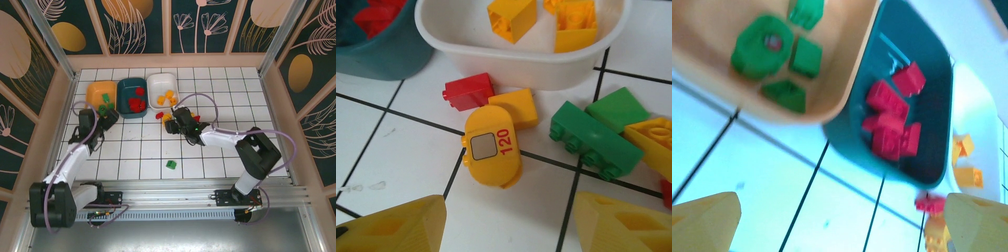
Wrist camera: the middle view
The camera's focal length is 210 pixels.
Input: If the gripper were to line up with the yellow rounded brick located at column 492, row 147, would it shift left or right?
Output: Left, that's it.
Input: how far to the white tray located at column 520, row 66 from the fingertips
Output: 9.9 cm, roughly.
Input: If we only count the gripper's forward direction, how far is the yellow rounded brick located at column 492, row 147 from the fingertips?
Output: Roughly 6.3 cm.
